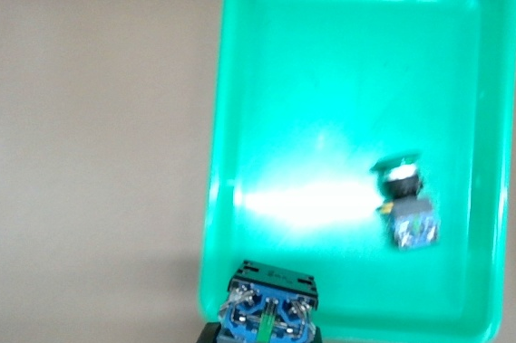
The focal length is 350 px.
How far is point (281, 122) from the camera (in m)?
0.32
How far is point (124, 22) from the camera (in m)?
0.33
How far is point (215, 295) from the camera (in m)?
0.30
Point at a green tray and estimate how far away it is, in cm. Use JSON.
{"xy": [335, 86], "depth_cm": 32.2}
